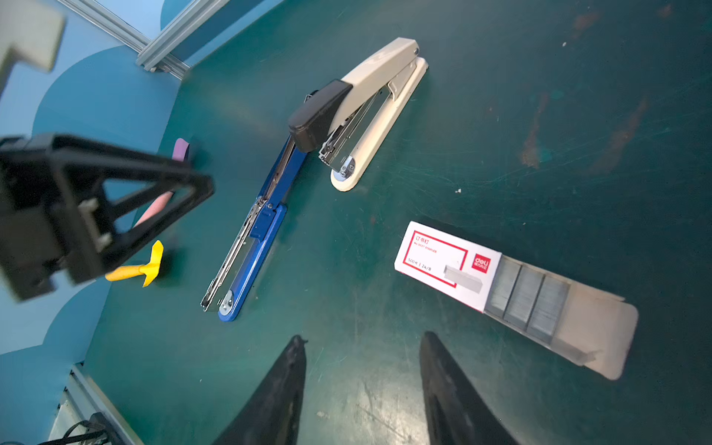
In camera coordinates, the blue stapler @ (x=251, y=234) has a depth of 0.30 m.
The gap between the jaw tips and the staples @ (x=527, y=301) is about 0.12 m.
The side of the gripper that the blue stapler @ (x=251, y=234) is on is the left.
